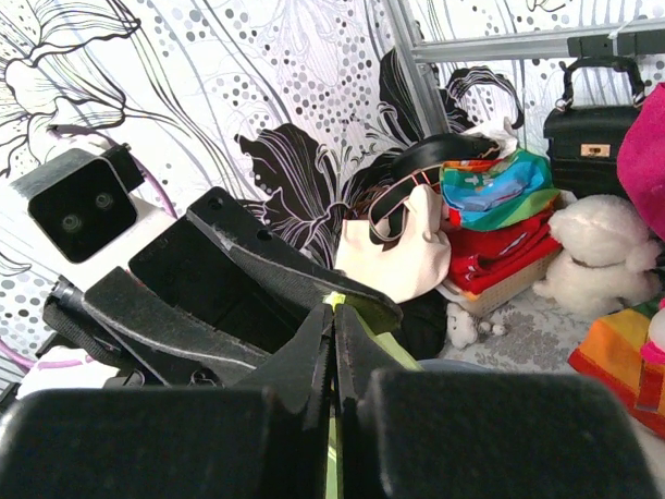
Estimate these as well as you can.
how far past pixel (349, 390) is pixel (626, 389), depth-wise 49 centimeters
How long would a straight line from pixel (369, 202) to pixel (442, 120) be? 26 centimeters
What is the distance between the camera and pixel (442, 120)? 97 centimeters
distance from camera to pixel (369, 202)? 95 centimeters
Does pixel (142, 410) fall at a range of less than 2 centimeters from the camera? no
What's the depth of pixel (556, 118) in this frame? 64 centimeters
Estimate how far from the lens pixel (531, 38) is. 65 centimeters
